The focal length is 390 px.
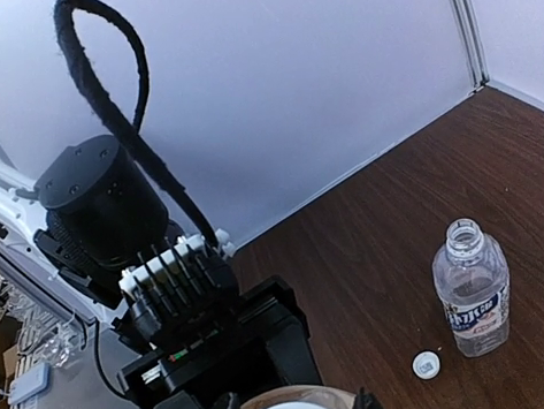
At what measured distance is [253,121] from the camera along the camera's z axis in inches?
25.50

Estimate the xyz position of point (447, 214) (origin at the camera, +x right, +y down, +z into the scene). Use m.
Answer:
(0.254, 0.015, 0.525)

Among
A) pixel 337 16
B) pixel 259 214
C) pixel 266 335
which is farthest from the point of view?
pixel 259 214

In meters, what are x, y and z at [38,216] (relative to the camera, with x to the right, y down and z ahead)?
(-0.195, 0.009, 0.286)

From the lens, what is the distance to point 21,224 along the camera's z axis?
0.947 feet

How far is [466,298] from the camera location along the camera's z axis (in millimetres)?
285

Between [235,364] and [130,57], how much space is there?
50.3 centimetres

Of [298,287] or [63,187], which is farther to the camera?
[298,287]

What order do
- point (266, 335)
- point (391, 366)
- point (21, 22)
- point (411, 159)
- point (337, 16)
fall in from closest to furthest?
point (266, 335) → point (391, 366) → point (21, 22) → point (337, 16) → point (411, 159)

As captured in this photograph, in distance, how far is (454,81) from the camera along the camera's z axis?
28.88 inches

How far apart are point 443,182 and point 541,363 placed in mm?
321

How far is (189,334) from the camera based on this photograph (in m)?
0.163

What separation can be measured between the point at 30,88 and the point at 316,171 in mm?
524

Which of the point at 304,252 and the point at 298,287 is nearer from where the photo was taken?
the point at 298,287

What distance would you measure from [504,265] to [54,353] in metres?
0.833

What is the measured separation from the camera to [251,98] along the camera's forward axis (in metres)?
0.626

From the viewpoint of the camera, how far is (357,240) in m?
0.583

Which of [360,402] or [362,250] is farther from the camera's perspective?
[362,250]

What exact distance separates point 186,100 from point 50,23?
0.251 m

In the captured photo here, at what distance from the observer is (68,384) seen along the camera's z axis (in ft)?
2.189

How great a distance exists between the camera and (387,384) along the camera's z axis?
0.406 metres

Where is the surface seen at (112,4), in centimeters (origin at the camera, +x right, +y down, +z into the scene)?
(-23.4, -28.8, 48.4)

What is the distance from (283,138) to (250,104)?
9.1cm
